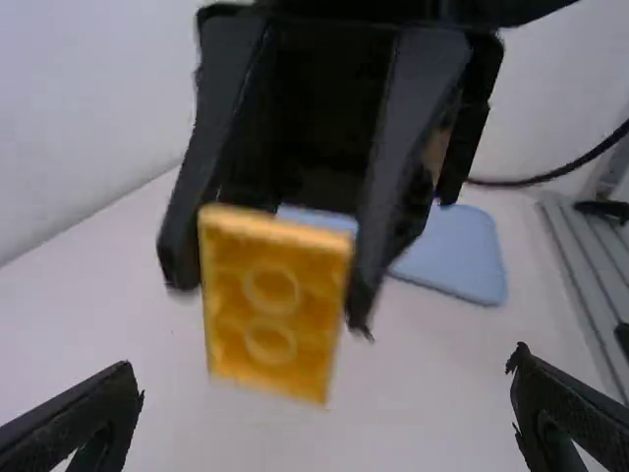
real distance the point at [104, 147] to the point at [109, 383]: 56 cm.
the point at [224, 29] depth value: 11 cm.
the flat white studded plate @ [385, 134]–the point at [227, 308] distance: Not in the image.
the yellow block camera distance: 8 cm.
